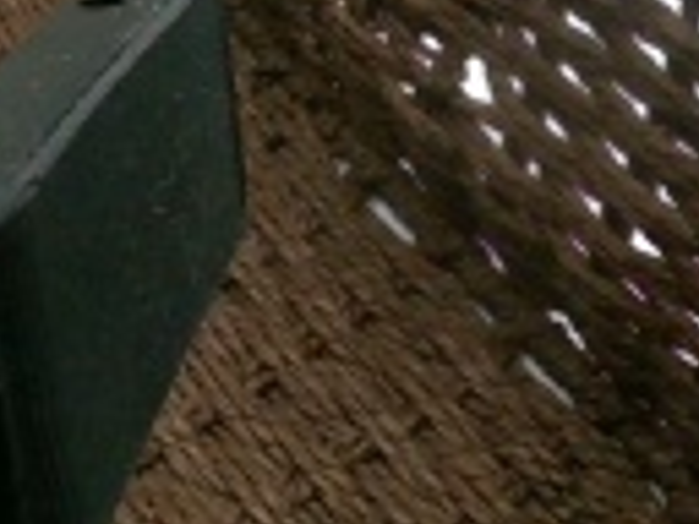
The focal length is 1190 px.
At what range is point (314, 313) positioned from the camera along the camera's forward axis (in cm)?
25.5

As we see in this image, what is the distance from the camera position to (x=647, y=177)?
18.3 centimetres

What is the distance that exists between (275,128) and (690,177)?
13.7 cm

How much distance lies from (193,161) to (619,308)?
0.393 ft

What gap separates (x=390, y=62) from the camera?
0.24m

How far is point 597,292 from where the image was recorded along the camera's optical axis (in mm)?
206

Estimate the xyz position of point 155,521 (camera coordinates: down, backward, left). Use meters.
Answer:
(0.046, -0.231, 0.033)

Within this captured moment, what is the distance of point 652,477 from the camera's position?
8.80 inches

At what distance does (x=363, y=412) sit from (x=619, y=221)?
0.233 feet

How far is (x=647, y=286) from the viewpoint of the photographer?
0.19m

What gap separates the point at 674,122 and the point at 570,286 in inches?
2.02

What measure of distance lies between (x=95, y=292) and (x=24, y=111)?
0.51 inches

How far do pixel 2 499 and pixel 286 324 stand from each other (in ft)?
0.56

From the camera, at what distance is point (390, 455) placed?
23.3 cm

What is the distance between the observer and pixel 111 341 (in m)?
0.09

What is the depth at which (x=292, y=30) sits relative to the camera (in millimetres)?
279

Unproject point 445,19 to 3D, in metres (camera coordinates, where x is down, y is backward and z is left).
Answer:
(-0.045, -0.217, -0.018)

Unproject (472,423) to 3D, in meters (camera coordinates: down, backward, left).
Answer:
(0.031, -0.235, -0.025)
